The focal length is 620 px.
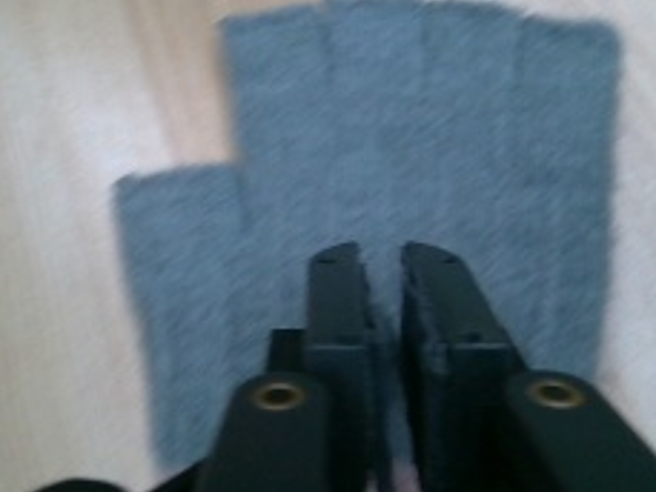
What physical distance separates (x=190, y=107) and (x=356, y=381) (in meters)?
0.10

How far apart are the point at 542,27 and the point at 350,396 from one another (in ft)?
0.38

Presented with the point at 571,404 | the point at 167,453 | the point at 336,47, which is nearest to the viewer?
the point at 571,404

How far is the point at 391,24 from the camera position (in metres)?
0.15

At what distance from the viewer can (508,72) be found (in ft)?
0.48

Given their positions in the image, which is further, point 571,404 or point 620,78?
point 620,78

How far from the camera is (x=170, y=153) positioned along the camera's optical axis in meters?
0.15

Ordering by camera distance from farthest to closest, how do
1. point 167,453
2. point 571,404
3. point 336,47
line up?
point 336,47 > point 167,453 > point 571,404

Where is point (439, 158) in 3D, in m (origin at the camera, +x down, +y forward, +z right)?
(-0.018, 0.130, 0.023)

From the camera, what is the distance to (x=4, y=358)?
14.1cm

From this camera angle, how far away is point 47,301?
0.14 m

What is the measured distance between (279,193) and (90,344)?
0.06 meters

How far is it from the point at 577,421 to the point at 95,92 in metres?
0.14

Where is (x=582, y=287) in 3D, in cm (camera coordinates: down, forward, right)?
(0.9, 13.5, 5.5)

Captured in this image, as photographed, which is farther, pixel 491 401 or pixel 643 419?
pixel 643 419

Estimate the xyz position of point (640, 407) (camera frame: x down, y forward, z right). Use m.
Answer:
(0.034, 0.128, 0.065)

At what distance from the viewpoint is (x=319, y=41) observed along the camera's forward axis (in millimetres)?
150

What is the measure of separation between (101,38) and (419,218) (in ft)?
0.32

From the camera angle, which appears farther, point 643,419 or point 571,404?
point 643,419

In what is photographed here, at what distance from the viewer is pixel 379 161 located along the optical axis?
131 mm

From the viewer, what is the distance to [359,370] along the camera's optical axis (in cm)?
7.4

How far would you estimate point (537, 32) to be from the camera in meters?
0.15
